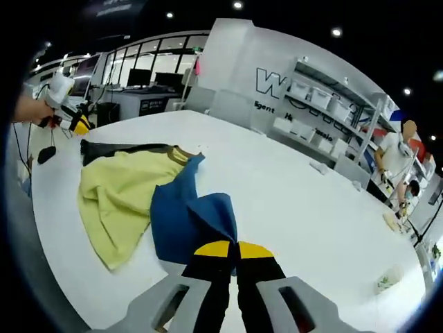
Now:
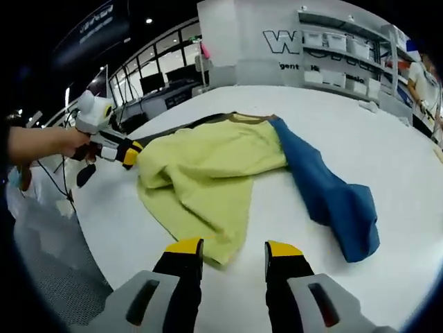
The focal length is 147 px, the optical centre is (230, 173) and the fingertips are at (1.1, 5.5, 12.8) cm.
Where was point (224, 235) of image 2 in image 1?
[118, 251]
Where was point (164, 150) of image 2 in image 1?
[101, 172]
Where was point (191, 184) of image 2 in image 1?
[110, 206]
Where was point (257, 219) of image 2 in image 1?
[141, 249]
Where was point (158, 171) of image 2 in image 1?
[92, 187]
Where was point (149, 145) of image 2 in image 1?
[93, 162]
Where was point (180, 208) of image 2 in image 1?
[99, 221]
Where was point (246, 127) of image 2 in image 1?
[174, 167]
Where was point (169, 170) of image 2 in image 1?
[99, 190]
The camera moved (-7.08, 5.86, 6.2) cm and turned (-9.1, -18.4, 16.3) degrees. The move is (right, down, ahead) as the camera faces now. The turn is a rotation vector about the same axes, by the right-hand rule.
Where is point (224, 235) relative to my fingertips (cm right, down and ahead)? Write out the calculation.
In image 1: (118, 251)
Lens distortion: too large to triangulate
Estimated depth ~ 15.0 cm
Right of the camera ~ -0.6 cm
Down from the camera ~ 6.7 cm
From the fingertips = (right, down, depth) - fingertips = (-0.6, 6.7, 15.0) - (1.1, 5.5, 12.8) = (-1.7, 1.2, 2.2) cm
Between the fingers? no
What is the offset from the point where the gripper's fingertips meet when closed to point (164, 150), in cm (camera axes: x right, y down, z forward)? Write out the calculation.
In image 1: (101, 172)
Lens distortion: too large to triangulate
Estimated depth ~ 20.9 cm
Right of the camera ~ -10.2 cm
Down from the camera ~ -3.5 cm
From the fingertips = (right, down, depth) - fingertips = (-10.2, -3.5, 20.9) - (1.1, 5.5, 12.8) = (-11.3, -9.0, 8.1) cm
Between the fingers? no
